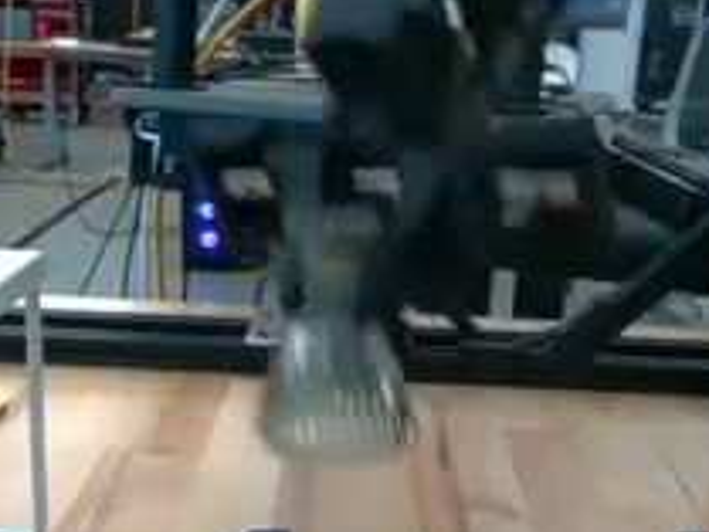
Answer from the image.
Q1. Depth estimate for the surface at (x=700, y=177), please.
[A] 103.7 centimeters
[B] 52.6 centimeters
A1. [A]

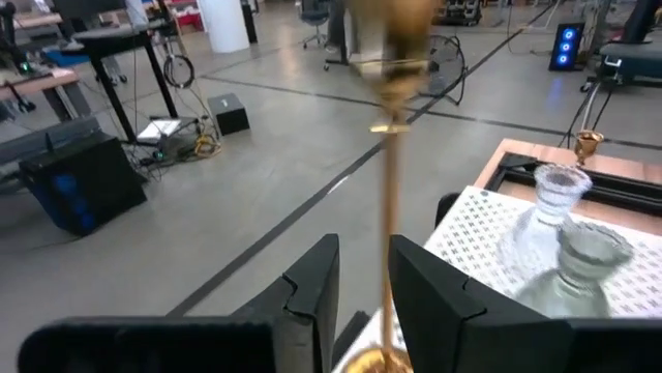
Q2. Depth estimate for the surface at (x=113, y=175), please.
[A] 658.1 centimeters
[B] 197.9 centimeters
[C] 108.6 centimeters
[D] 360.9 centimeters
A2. [B]

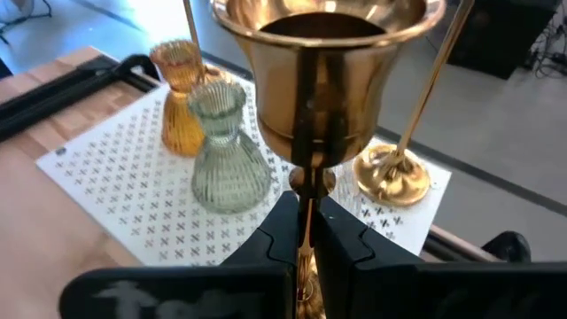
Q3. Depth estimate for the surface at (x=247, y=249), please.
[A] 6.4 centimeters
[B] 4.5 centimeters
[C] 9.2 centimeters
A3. [A]

